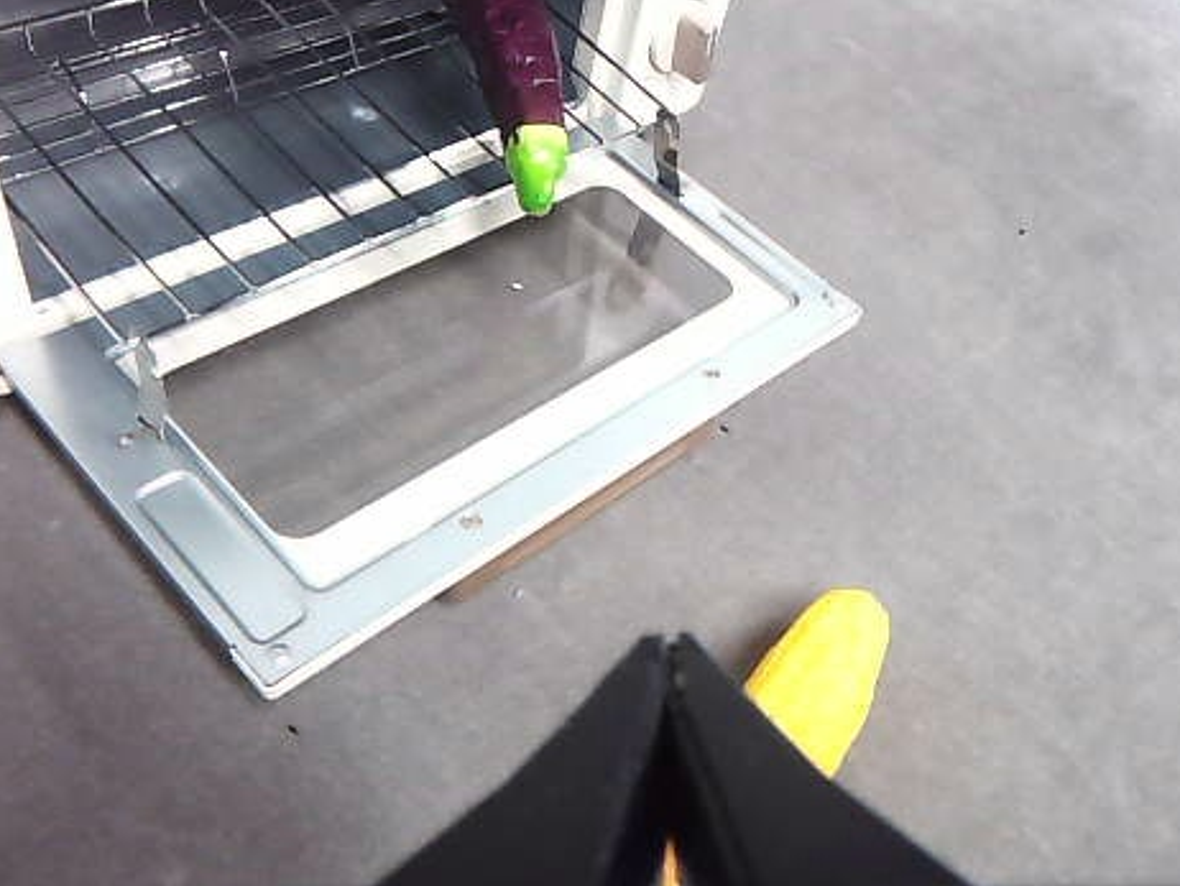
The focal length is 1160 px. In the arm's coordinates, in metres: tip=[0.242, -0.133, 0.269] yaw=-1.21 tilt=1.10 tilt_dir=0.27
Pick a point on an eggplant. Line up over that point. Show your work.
Eggplant: pixel (499, 42)
Spot straight below the gripper: below the image
Gap right in the image: about -0.043 m
Gap up in the image: about 0.366 m
Image right, in the arm's axes = (cos(yaw), sin(yaw)) = (cos(-1.21), sin(-1.21)) = (0.353, -0.936)
Image up, in the arm's axes = (-sin(yaw), cos(yaw)) = (0.936, 0.353)
Move = gap right * image right + gap up * image up = -0.043 * (0.353, -0.936) + 0.366 * (0.936, 0.353) = (0.327, 0.169) m
Goal = tip + move = (0.242, -0.133) + (0.327, 0.169) = (0.569, 0.036) m
Distance to move = sqrt(0.327^2 + 0.169^2) = 0.368 m
Lined up already (within 0.02 m)? 0.368 >= 0.02, so no
